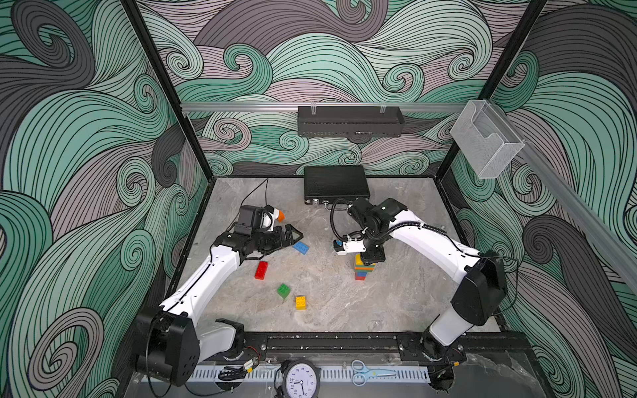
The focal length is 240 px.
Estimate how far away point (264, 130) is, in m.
1.078
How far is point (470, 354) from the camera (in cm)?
73.6
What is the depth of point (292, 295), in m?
0.858
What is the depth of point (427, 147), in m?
1.167
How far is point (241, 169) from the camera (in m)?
1.249
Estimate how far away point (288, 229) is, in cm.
73.2
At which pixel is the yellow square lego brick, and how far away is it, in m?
(300, 301), 0.807 m
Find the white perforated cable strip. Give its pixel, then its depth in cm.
(338, 373), 71.1 cm
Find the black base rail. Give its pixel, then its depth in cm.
(375, 341), 76.9 cm
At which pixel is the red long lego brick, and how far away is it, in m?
(262, 266), 0.909 m
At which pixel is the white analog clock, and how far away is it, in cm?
(301, 378), 67.9 cm
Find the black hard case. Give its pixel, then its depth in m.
(321, 184), 1.134 m
